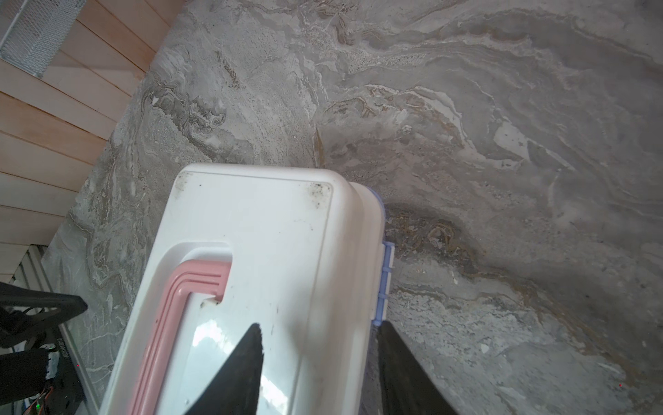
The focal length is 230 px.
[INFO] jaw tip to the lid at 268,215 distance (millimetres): 59
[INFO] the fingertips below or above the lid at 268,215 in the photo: below
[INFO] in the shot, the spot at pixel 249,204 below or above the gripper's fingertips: above
